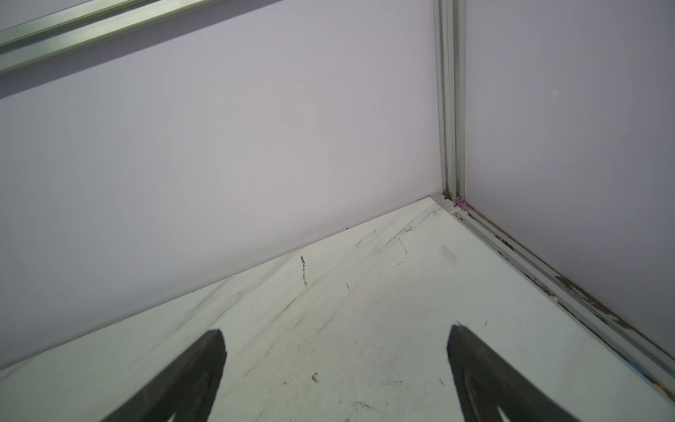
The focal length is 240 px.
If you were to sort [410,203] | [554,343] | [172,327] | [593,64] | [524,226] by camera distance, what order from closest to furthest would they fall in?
[593,64] < [554,343] < [524,226] < [172,327] < [410,203]

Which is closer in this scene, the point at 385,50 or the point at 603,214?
the point at 603,214

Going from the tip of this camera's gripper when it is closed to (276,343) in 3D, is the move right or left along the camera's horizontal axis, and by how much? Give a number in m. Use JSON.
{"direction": "left", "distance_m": 0.076}

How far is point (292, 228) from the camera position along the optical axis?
1.548 ft

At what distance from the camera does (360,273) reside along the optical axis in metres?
0.376

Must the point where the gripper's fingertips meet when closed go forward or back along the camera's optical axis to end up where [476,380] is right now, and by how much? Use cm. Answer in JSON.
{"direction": "back", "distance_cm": 1.8}

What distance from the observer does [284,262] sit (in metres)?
0.445

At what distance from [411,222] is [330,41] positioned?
30.7 cm

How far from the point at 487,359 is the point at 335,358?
0.254 m

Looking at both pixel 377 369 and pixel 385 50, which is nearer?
pixel 377 369

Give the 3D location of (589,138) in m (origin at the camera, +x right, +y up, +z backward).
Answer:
(0.258, 0.062, -0.238)

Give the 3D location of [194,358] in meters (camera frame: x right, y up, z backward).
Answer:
(-0.045, -0.047, -0.077)

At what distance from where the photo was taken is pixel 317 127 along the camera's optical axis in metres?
0.395

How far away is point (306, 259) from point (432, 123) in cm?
33.1

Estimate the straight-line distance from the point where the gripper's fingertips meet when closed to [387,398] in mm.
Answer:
208

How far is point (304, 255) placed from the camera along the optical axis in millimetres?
447

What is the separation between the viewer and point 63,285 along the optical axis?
1.400ft

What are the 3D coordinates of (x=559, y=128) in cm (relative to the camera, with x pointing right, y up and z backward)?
(25.0, 7.8, -26.1)

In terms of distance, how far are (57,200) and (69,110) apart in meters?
0.141

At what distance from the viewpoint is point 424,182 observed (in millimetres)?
490

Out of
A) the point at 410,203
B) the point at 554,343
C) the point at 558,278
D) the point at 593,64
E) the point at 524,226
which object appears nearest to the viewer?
the point at 593,64

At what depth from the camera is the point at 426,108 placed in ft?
1.385

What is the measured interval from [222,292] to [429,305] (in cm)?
35.0

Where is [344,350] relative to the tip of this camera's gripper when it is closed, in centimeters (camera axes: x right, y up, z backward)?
(1.5, -11.8, -19.6)

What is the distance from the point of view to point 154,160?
1.194 ft

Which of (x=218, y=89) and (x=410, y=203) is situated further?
(x=410, y=203)

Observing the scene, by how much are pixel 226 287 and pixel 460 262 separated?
1.301 feet
